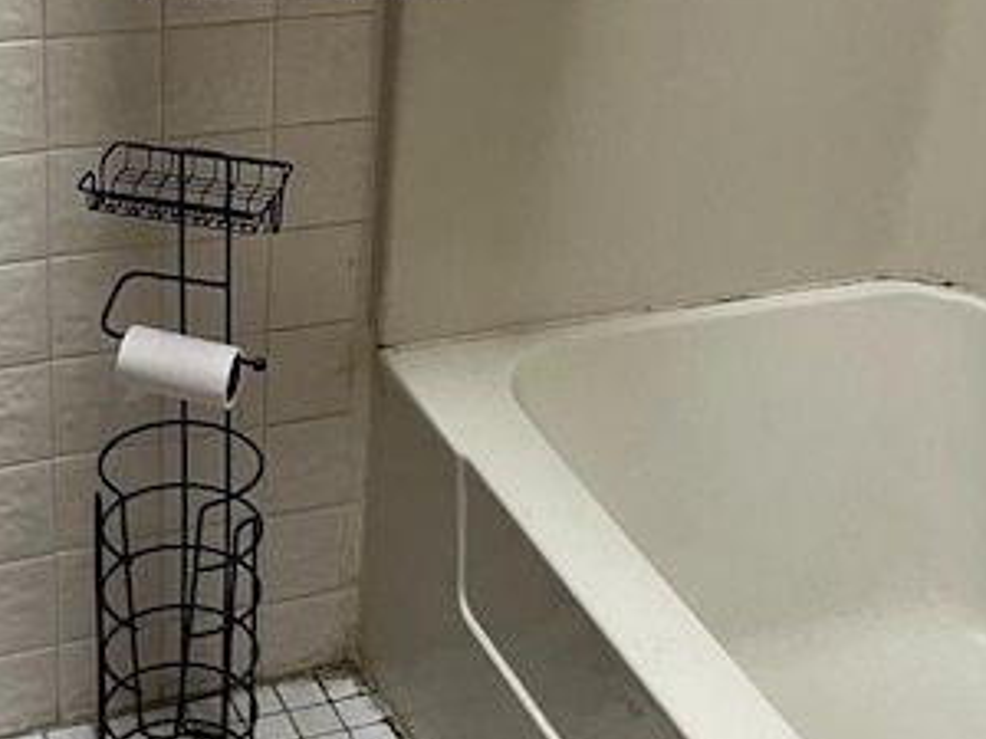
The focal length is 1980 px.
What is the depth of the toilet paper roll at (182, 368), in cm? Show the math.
Edge pixels: (117, 344), (247, 372)
Actual size ≈ 11.8 cm
Apparent size = √((247 − 117)² + (372 − 344)²) = 133 px
Depth = focal length × actual size ÷ apparent size = 1980 × 11.8 ÷ 133 = 175.7 cm
